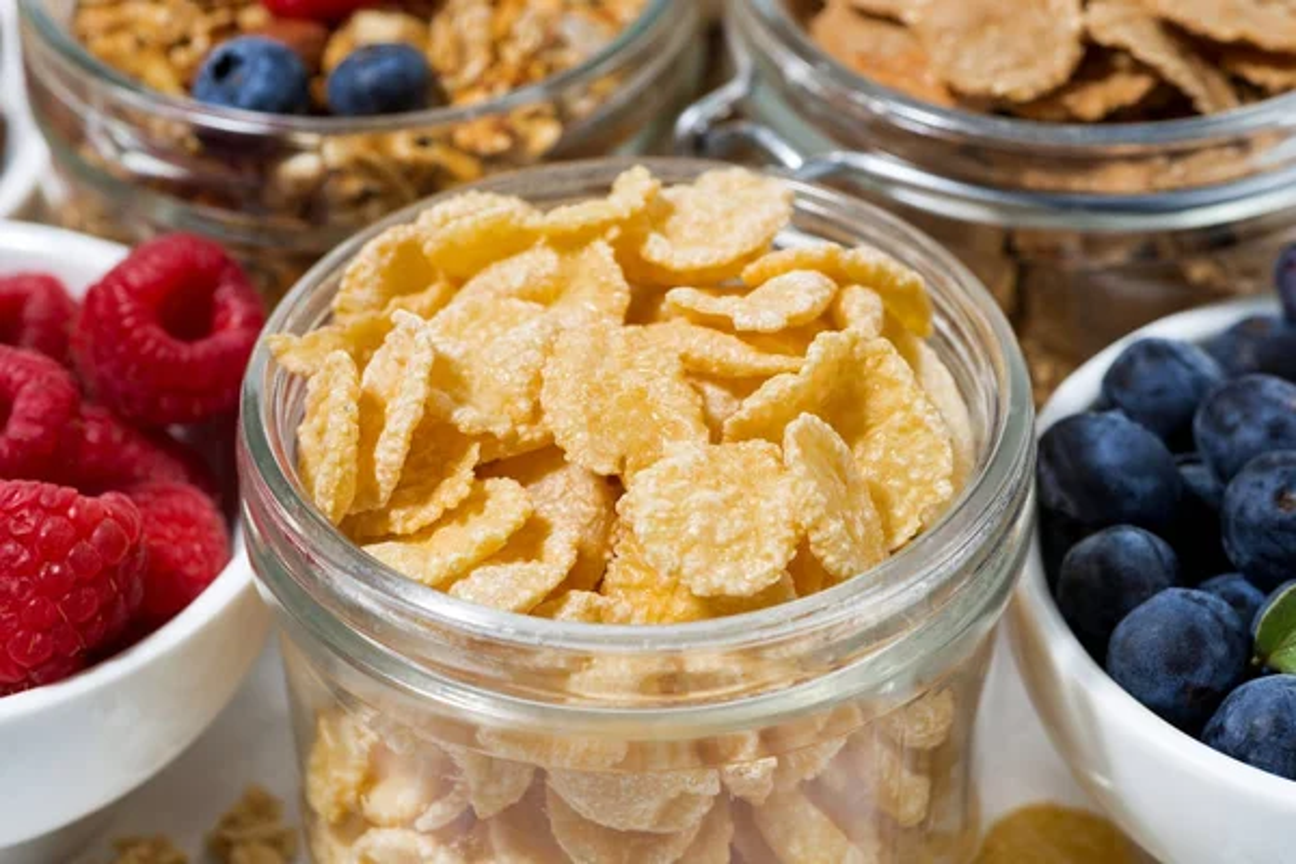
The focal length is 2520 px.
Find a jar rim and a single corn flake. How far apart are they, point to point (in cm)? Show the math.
Jar rim: pixel (668, 638), depth ≈ 25.1 cm
Single corn flake: pixel (392, 407), depth ≈ 27.3 cm
Difference in the image plane ≈ 3.8 cm
Depth difference = 27.3 − 25.1 = 2.2 cm
Distance = √(difference in the image plane² + depth difference²) = √(3.8² + 2.2²) = 4.4 cm
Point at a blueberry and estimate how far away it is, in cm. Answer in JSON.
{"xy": [1180, 655], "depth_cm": 28.0}
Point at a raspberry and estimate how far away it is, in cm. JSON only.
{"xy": [169, 333], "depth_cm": 32.4}
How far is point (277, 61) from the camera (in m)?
0.359
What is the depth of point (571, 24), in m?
0.379
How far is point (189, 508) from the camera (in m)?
0.306
